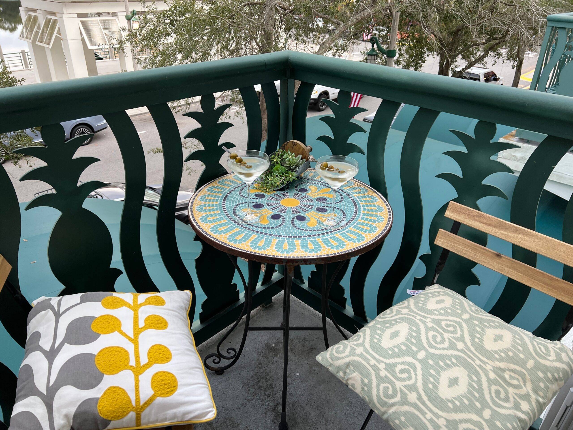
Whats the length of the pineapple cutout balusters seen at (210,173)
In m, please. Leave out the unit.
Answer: 0.71
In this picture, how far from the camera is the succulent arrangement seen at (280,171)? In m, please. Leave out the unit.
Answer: 1.59
